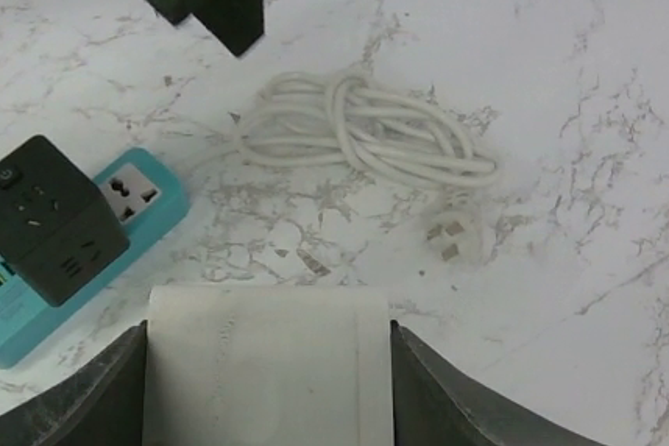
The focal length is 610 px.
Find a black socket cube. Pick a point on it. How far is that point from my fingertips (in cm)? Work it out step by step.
Where the fingertips would meet: pixel (270, 345), depth: about 14.9 cm
Black socket cube: pixel (47, 219), depth: about 30.9 cm
Ahead = object depth - fingertip depth = 30.9 - 14.9 = 16.0 cm
Right of the fingertips: about -11.5 cm
Down from the fingertips: about -4.2 cm
Total distance = sqrt(ahead^2 + right^2 + down^2) = sqrt(16.0^2 + (-11.5)^2 + (-4.2)^2) = 20.1 cm
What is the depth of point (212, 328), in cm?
13.7
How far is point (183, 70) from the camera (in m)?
0.463
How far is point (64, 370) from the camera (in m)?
0.370
